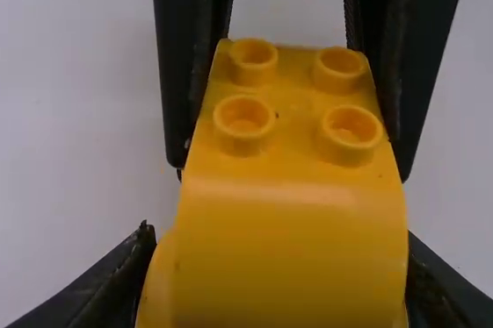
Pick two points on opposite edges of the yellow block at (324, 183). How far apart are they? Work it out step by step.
Real size ≈ 3.5 cm
Opposite edges: (182, 183), (401, 183)
Size in the image = 401 - 182 = 219 px
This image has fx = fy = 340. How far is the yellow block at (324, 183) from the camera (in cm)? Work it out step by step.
Depth = focal length * real size / size in the image = 340 * 3.5 / 219 = 5.4 cm
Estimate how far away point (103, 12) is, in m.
0.185
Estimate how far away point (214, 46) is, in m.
0.079
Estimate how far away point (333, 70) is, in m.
0.071
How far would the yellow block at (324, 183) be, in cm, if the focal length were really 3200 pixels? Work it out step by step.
Depth = focal length * real size / size in the image = 3200 * 3.5 / 219 = 51.1 cm
